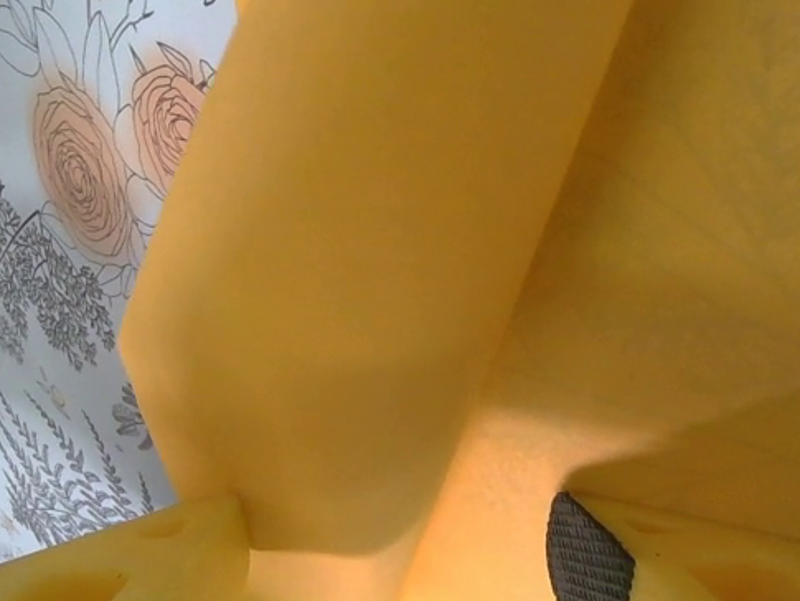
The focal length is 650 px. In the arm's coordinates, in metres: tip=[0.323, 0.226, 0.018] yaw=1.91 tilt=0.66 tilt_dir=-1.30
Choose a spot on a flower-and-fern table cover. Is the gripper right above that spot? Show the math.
Flower-and-fern table cover: at (53, 15)
Spot straight below the gripper: (417, 515)
Gap right in the picture ≈ -0.097 m
Gap up in the picture ≈ 0.068 m
Picture right, in the arm's axes = (cos(yaw), sin(yaw)) = (cos(1.91), sin(1.91)) = (-0.333, 0.943)
Picture up, in the arm's axes = (-sin(yaw), cos(yaw)) = (-0.943, -0.333)
Move = gap right · picture right + gap up · picture up = -0.097 · (-0.333, 0.943) + 0.068 · (-0.943, -0.333) = (-0.032, -0.114) m
Target = tip + move = (0.323, 0.226) + (-0.032, -0.114) = (0.291, 0.112) m
Distance to move = √((-0.032)² + (-0.114)²) = 0.118 m
Lined up (within 0.02 m)? 0.118 ≥ 0.02, so no
